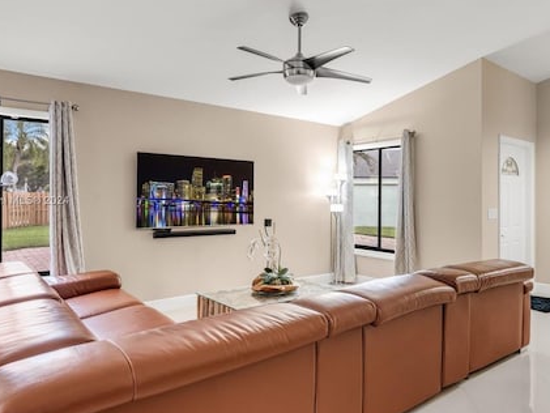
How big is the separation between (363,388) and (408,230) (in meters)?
3.57

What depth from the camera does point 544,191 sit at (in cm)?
550

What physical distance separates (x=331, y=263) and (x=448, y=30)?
3.92m

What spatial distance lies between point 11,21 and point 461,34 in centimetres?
403

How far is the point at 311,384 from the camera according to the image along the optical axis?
6.40ft

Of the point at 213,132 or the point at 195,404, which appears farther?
the point at 213,132

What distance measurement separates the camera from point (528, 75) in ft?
17.4

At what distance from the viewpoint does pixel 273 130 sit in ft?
19.6

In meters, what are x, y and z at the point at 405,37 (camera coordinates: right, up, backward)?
(1.34, 1.73, -4.00)

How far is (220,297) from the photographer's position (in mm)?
3710

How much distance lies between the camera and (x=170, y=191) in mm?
5103

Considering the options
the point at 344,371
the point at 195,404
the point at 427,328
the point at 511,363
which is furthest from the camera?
the point at 511,363

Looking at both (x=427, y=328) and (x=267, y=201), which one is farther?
(x=267, y=201)

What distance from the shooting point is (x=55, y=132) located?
14.2 ft

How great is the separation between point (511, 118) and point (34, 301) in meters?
5.53

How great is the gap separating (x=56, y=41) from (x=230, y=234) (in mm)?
2916

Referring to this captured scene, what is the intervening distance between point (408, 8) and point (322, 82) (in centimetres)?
169

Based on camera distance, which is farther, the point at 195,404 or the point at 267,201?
the point at 267,201

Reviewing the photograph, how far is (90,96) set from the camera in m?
4.65

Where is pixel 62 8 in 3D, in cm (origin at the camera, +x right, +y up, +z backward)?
(-157, 148, -321)

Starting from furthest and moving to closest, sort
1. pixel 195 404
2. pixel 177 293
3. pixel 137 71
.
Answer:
pixel 177 293, pixel 137 71, pixel 195 404

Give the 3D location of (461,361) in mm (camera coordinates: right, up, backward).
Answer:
(1331, -1100, -2765)

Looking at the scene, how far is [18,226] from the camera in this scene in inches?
176
